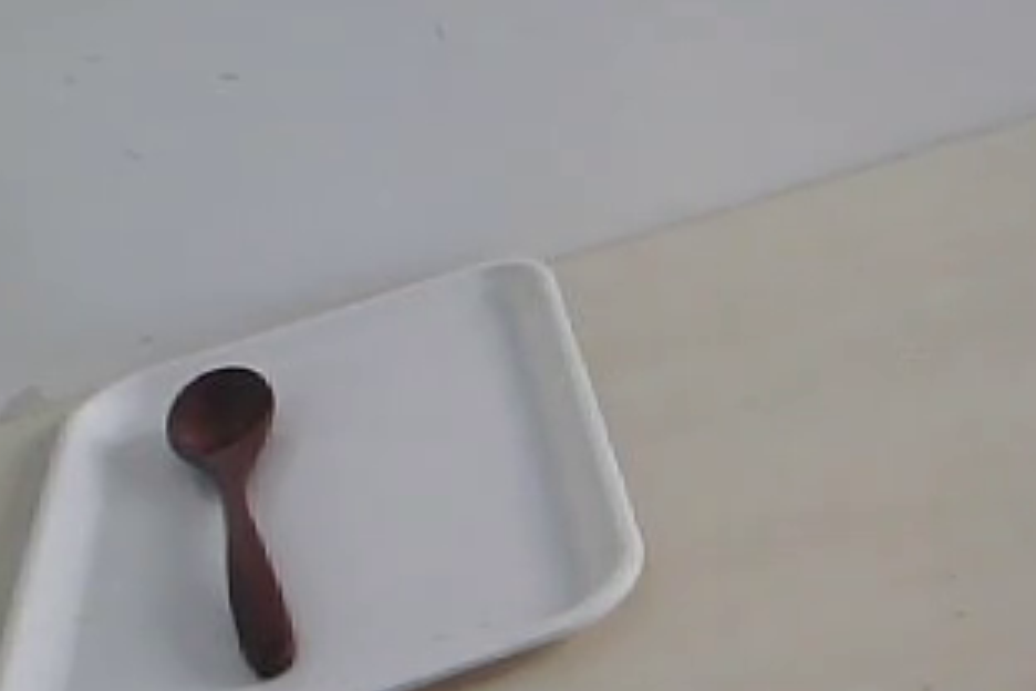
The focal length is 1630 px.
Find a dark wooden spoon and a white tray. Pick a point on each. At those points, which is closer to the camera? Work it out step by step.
Dark wooden spoon: at (220, 416), depth ≈ 59.6 cm
White tray: at (443, 503), depth ≈ 53.7 cm
Depths: 53.7 < 59.6
Answer: white tray
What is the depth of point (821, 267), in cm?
61.8
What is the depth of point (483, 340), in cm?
62.8
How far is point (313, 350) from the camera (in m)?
0.649
